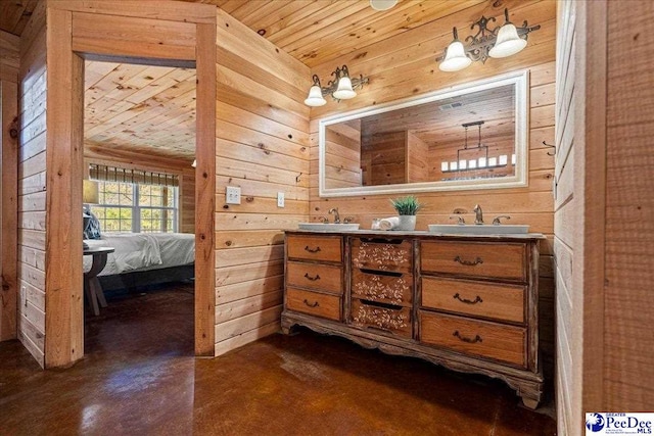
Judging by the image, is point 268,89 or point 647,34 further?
point 268,89

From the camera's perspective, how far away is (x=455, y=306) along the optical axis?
1676mm

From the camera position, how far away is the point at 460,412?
1499 millimetres

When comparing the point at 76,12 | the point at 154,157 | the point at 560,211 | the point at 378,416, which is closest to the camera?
the point at 560,211

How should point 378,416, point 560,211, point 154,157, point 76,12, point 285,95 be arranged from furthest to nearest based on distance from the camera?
1. point 154,157
2. point 285,95
3. point 76,12
4. point 378,416
5. point 560,211

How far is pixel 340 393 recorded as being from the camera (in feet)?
5.42

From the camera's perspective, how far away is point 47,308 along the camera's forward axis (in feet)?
6.13

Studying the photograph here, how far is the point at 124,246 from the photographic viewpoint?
11.8 feet

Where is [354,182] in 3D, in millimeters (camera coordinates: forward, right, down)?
(2637, 227, -300)

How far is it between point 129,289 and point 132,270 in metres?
0.44

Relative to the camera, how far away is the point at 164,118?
4.29 meters

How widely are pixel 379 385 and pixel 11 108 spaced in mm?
3233

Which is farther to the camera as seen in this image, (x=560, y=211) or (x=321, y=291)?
(x=321, y=291)

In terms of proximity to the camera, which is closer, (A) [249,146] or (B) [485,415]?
(B) [485,415]

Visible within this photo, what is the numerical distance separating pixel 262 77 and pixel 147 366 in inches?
85.1

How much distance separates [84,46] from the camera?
1.92 meters

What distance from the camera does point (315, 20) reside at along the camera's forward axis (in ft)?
7.38

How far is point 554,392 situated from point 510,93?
67.1 inches

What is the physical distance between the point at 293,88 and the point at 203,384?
2.32 m

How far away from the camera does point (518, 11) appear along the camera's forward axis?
1944 mm

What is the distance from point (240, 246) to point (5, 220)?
1771 millimetres

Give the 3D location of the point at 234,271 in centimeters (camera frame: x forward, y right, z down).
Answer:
(223, -66, 38)

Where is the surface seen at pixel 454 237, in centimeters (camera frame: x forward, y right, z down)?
(167, 68, 10)
